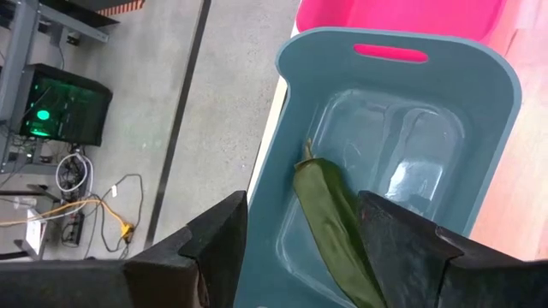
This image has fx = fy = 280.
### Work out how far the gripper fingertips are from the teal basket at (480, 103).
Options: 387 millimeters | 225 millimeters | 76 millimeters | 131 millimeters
131 millimeters

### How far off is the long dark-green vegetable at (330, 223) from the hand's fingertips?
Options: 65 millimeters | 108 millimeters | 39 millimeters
108 millimeters

